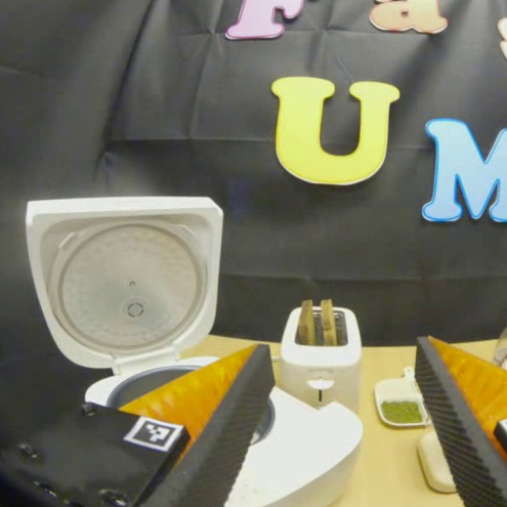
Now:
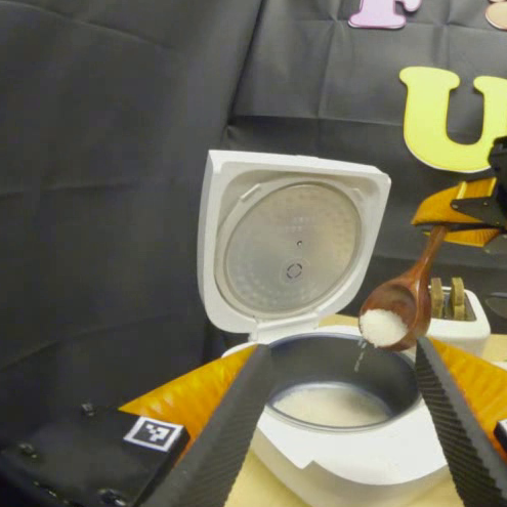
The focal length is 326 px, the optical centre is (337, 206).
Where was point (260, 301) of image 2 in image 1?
[110, 339]
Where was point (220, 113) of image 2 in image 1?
[95, 140]
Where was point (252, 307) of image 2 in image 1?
[105, 345]
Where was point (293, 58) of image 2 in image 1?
[168, 76]
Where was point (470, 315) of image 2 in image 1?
[343, 340]
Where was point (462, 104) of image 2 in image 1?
[337, 114]
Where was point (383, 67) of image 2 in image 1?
[258, 79]
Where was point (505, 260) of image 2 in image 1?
[395, 271]
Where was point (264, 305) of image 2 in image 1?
[116, 343]
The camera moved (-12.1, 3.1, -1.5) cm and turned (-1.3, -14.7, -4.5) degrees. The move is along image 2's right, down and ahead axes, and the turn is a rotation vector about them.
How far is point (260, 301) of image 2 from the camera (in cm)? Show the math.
Same point in image 1: (110, 339)
Lens distortion: too large to triangulate
Depth ≈ 41.0 cm
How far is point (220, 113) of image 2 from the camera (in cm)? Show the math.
Same point in image 1: (95, 140)
Lens distortion: too large to triangulate
Depth ≈ 95.4 cm
